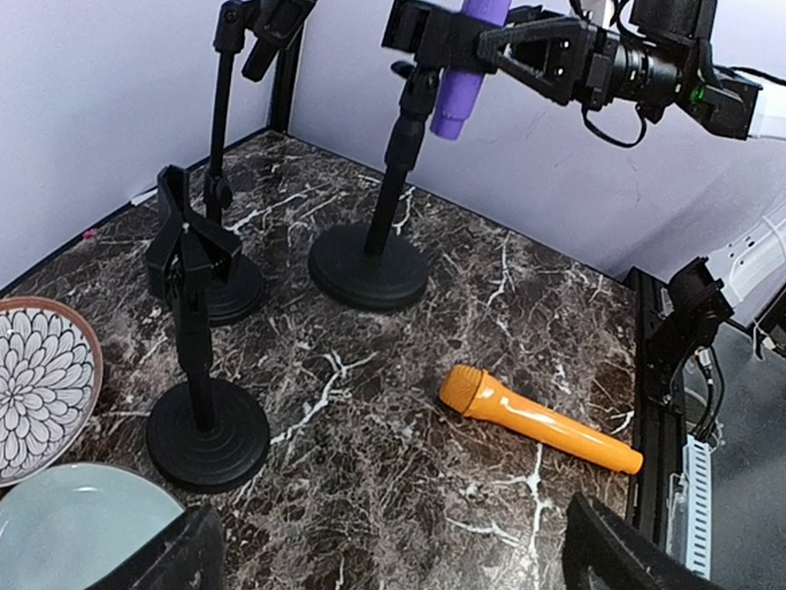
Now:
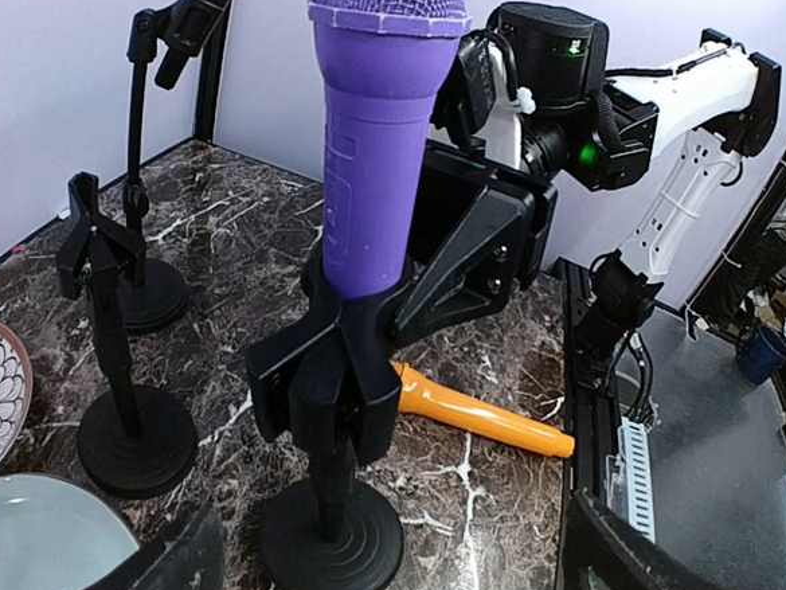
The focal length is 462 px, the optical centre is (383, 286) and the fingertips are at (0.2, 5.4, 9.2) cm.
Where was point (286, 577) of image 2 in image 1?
[351, 580]
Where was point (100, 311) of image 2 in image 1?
[186, 309]
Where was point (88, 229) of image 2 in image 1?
[179, 226]
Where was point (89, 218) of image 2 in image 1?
[180, 215]
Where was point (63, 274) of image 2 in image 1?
[152, 272]
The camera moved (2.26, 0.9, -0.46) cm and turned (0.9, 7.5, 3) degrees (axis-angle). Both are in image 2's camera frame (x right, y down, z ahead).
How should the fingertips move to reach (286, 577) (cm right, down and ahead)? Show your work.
In image 1: (351, 580)
Lens distortion: too large to triangulate
Estimated depth ≈ 28.1 cm
Right of the camera ≈ -7.0 cm
Down from the camera ≈ 20.8 cm
From the fingertips = (right, down, depth) − fingertips = (-7.0, 20.8, 28.1) − (0.2, 5.4, 9.2) = (-7.2, 15.4, 18.9) cm
Between the fingers? no
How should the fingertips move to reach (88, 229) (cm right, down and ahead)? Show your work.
In image 1: (179, 226)
Lens distortion: too large to triangulate
Estimated depth ≈ 20.5 cm
Right of the camera ≈ -15.4 cm
Down from the camera ≈ -3.0 cm
From the fingertips = (right, down, depth) − fingertips = (-15.4, -3.0, 20.5) − (0.2, 5.4, 9.2) = (-15.6, -8.4, 11.3) cm
Between the fingers? no
